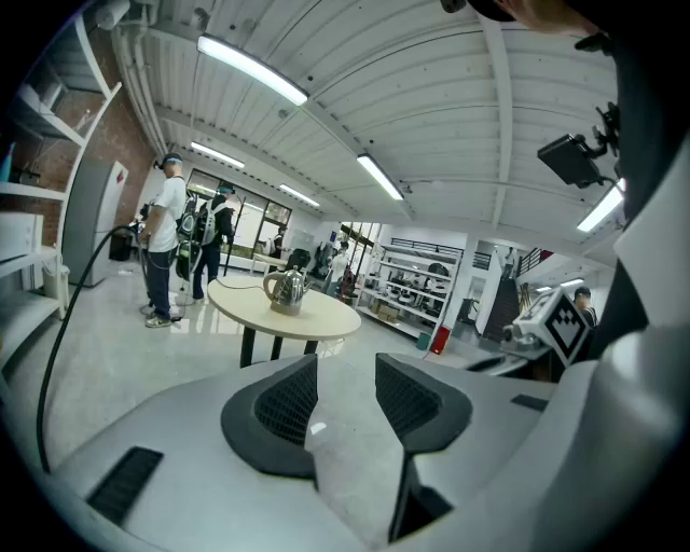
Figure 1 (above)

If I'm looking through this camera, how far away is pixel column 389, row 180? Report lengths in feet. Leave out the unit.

7.4

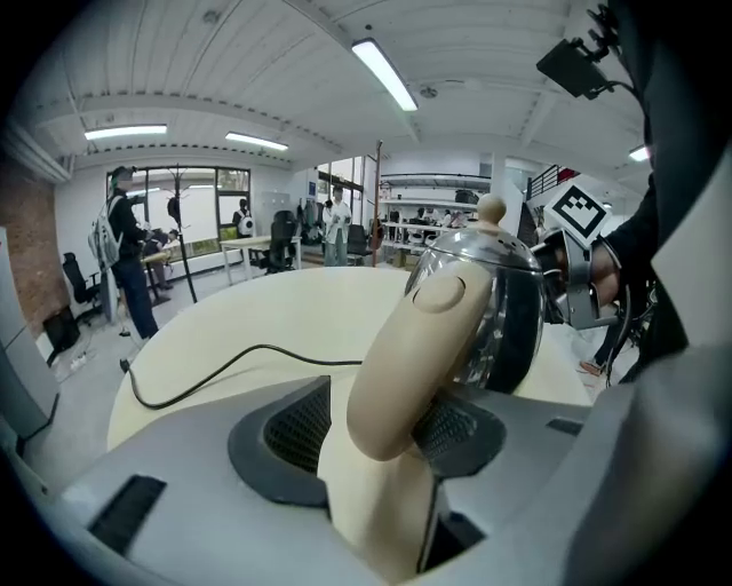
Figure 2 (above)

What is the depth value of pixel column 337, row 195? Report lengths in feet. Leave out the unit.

8.5

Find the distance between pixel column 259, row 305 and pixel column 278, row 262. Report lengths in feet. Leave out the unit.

6.7

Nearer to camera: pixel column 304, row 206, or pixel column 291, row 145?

pixel column 291, row 145

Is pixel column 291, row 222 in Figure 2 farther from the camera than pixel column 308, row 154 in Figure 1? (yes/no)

No.

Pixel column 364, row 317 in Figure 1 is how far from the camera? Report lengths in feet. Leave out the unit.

13.0

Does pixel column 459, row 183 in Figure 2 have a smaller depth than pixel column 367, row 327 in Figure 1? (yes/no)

Yes.

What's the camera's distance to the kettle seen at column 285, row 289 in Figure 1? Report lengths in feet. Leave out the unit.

2.5

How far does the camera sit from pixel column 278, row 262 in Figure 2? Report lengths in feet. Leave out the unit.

7.2

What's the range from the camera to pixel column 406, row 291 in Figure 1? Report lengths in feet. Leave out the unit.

11.9

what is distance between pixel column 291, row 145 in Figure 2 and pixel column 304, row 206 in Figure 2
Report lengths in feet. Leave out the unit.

6.6

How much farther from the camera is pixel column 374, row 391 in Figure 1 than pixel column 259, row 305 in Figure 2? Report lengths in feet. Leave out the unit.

3.0

